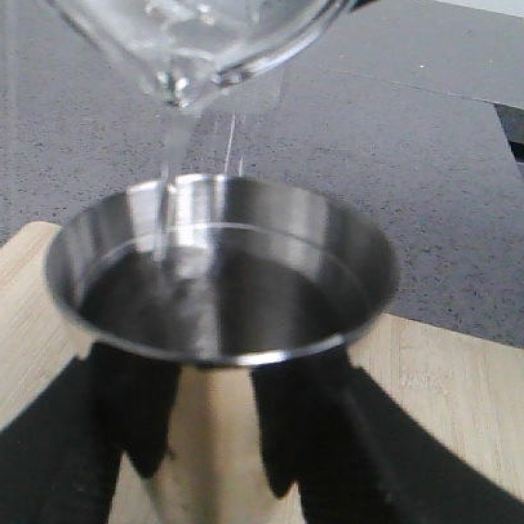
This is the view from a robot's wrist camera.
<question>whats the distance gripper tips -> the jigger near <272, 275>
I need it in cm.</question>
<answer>2.4 cm.</answer>
